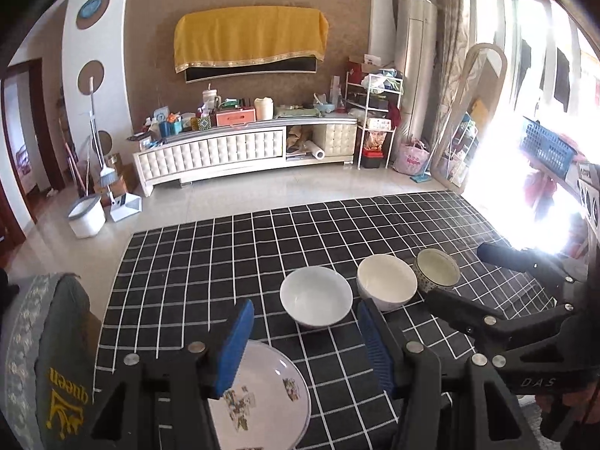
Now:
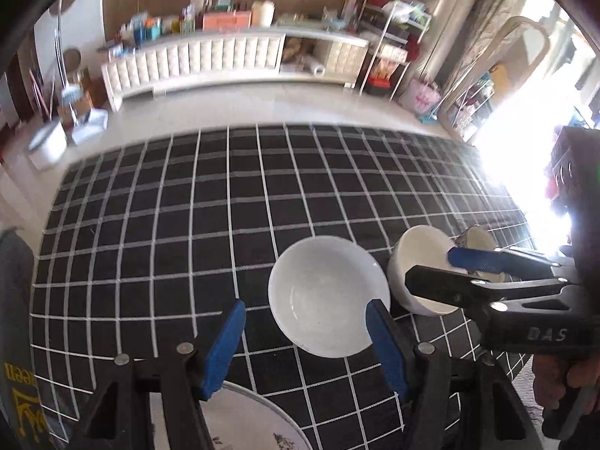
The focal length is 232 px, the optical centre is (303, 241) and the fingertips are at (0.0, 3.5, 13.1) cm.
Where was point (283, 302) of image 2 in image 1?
[289, 303]
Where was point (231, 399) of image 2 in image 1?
[255, 353]
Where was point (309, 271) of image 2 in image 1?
[305, 288]
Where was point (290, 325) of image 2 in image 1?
[293, 315]
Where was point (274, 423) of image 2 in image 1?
[283, 370]
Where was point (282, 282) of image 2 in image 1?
[289, 295]
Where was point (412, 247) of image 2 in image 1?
[369, 267]
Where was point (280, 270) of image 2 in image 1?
[286, 287]
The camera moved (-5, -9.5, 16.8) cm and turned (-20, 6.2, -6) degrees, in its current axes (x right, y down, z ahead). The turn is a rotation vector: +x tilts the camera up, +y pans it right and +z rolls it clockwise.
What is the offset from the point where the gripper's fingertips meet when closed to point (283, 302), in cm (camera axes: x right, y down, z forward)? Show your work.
In image 1: (289, 303)
Lens distortion: small
Without the rotation = (289, 303) rotated by (20, -6.2, 6) degrees = (262, 218)
Shift in y = 218 - 302 = -84 px
Pixels from centre = 218 - 241 = -23 px
Depth = (focal length × move down - pixels from centre × move ahead) / shift = (232 × (-9.5) - (-23) × 16.8) / (-84) = (-2204 - (-386.4)) / (-84) = -1817.6 / (-84) = 21.6 cm
Right of the camera ≈ -2.0 cm
Down from the camera ≈ 5.8 cm
Offset = (right, down, depth) - fingertips = (-2.0, 5.8, 21.6) - (0.0, 3.5, 13.1) = (-2.0, 2.3, 8.5) cm
If I closed now, would that point be between the fingertips? no
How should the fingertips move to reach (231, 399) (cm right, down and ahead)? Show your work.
In image 1: (255, 353)
Lens distortion: too large to triangulate
Depth by eye ≈ 16.1 cm
Right of the camera ≈ -6.3 cm
Down from the camera ≈ 13.9 cm
Offset = (right, down, depth) - fingertips = (-6.3, 13.9, 16.1) - (0.0, 3.5, 13.1) = (-6.3, 10.4, 3.0) cm
If I closed now, would that point be between the fingertips? no
